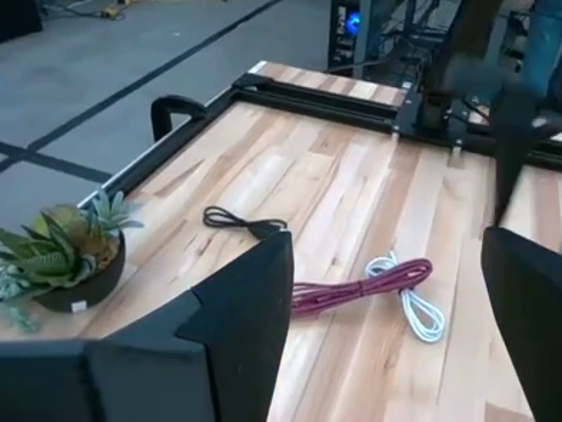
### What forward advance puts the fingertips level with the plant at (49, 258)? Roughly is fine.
0.25 m from the fingertips.

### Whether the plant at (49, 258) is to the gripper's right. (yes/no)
No.

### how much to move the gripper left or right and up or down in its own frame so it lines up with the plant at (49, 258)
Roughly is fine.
Shift 0.27 m to the left and 0.16 m down.

